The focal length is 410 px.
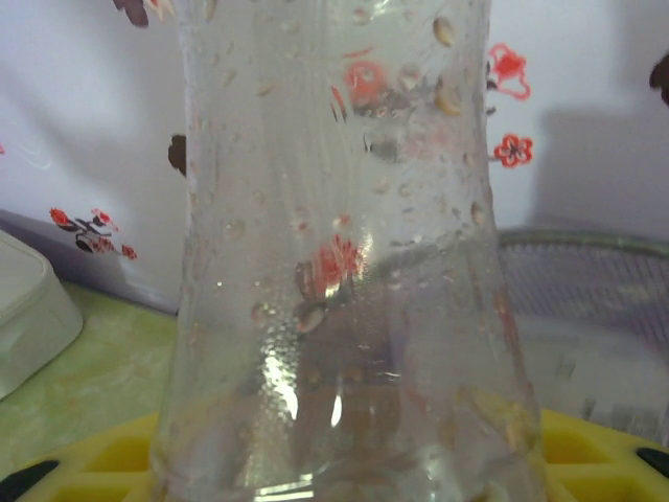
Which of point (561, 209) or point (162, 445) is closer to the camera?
point (162, 445)

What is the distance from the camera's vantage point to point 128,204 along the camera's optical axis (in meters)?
0.405

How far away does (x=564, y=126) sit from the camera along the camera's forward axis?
222 millimetres

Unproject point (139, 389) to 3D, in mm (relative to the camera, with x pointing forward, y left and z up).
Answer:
(419, 205, -143)

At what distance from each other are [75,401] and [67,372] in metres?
0.041

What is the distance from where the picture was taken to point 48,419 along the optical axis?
15.58 inches

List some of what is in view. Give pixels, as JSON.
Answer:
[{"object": "bottle", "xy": [335, 263]}]

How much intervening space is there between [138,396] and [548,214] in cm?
40.9

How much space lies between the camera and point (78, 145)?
37.7cm

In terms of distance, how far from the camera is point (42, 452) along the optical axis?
373 mm

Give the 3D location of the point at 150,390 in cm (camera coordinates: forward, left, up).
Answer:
(41.9, 19.4, -14.4)

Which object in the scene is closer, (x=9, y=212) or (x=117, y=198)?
(x=117, y=198)

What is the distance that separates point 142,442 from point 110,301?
19.92 inches

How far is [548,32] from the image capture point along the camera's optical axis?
0.654 feet

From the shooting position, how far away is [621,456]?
0.199 ft

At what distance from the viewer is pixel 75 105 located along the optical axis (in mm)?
346

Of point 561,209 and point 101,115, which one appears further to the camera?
point 101,115

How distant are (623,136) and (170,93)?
29.7 centimetres
